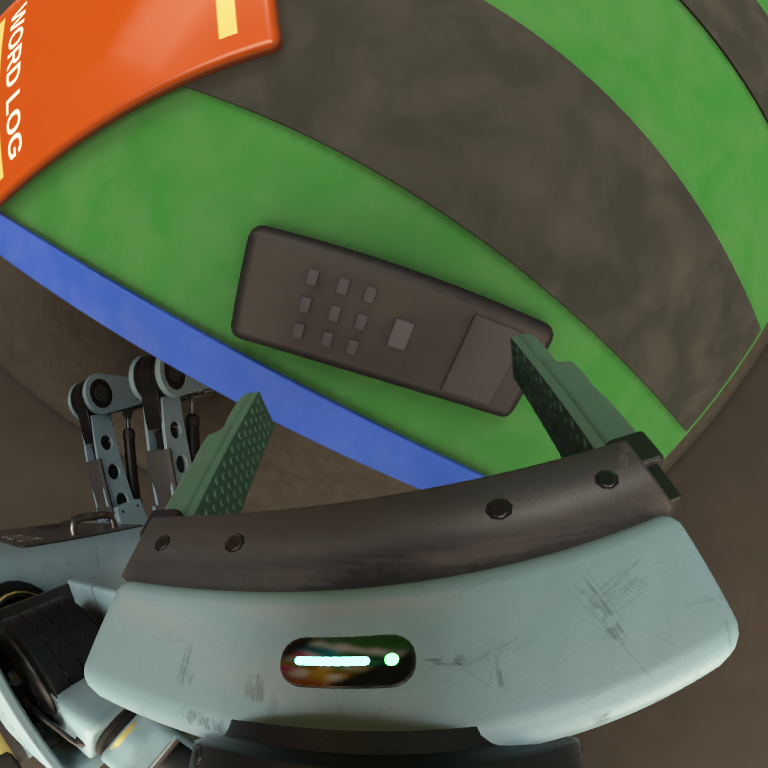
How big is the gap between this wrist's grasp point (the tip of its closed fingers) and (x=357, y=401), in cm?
8.9

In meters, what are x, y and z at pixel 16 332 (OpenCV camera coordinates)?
(-1.602, -0.224, 0.964)

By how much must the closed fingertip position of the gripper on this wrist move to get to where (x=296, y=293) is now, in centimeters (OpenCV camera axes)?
(-4.8, -4.9, 3.4)

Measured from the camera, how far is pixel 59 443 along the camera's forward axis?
42.27 inches

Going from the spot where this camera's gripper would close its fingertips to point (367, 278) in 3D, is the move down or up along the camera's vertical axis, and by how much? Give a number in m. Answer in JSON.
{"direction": "up", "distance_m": 0.056}

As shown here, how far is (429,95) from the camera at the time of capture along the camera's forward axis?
14.5 centimetres

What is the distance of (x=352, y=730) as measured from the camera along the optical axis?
0.095 ft

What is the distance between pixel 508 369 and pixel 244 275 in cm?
16.2

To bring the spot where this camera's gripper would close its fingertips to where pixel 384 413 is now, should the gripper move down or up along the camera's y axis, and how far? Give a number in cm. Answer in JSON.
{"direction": "down", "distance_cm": 2.0}

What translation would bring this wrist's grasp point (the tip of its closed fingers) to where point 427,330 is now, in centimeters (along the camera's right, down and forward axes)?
(2.4, -3.0, 4.5)

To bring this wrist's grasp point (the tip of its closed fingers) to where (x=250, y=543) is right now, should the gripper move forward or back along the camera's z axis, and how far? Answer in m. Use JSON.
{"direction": "back", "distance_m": 0.091}

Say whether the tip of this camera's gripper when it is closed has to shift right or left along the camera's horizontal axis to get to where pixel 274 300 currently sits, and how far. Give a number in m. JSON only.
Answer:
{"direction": "left", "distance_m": 0.061}

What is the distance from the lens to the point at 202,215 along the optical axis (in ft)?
0.582

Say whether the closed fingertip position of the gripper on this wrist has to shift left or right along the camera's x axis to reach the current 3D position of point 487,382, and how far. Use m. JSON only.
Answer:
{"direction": "right", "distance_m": 0.062}

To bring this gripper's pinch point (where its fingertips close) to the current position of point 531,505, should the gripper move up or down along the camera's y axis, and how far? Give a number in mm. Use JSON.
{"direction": "down", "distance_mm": 21}

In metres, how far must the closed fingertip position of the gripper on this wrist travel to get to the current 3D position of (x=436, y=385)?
0.070

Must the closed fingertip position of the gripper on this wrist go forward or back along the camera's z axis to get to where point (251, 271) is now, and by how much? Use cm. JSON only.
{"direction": "forward", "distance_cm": 2.8}

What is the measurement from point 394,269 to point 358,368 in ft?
0.201

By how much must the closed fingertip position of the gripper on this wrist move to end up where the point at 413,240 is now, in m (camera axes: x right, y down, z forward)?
(0.016, -0.080, 0.036)
